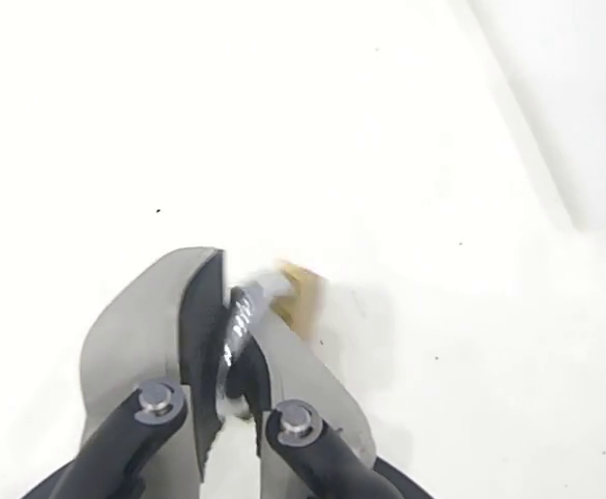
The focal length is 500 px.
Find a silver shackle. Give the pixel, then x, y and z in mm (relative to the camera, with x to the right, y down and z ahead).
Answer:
(240, 322), at (-14, 17, 114)

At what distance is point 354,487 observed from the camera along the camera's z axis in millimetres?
71

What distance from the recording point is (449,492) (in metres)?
0.16

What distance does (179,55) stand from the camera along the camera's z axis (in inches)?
7.08

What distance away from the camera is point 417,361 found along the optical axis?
0.17 m

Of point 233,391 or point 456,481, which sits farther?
point 456,481

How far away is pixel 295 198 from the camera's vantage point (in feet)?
0.57

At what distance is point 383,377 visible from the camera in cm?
16.8

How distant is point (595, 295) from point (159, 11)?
0.595 feet

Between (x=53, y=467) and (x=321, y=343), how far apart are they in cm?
10.5

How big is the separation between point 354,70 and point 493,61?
4.7 cm

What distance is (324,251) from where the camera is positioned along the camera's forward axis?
17.3 cm

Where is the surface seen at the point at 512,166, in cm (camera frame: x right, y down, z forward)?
(7.0, -2.8, 17.9)

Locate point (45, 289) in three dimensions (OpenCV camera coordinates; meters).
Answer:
(-0.092, 0.014, 0.167)

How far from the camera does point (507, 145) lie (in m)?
0.18

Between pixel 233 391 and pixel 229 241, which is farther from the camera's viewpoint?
pixel 229 241

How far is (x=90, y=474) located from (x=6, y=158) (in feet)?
0.48
